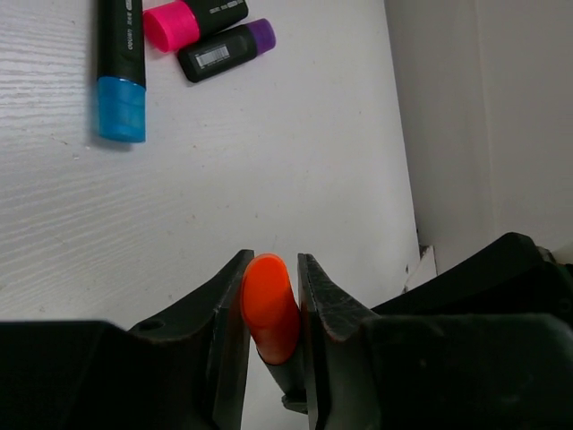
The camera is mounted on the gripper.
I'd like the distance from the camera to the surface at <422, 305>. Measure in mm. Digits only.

159

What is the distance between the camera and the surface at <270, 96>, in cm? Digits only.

33

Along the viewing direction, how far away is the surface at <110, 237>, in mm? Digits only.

202

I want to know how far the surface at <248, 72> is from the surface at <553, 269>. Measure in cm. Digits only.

26

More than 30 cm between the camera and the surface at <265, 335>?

no

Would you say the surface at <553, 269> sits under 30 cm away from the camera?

yes

